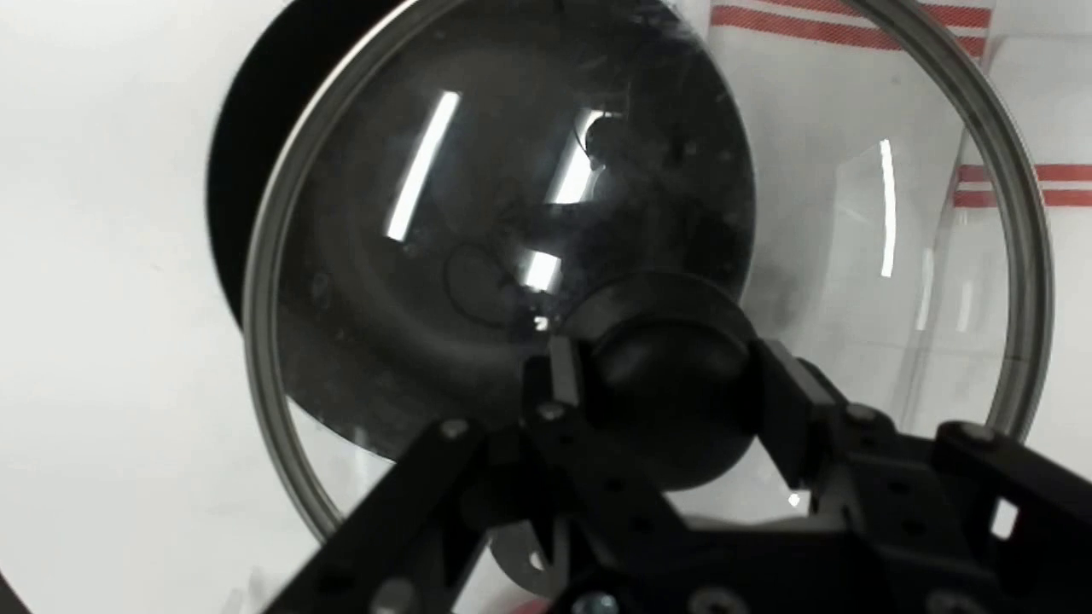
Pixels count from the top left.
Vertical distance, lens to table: 39.4 cm
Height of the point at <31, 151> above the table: 0.0 cm
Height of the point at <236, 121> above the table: 11.0 cm
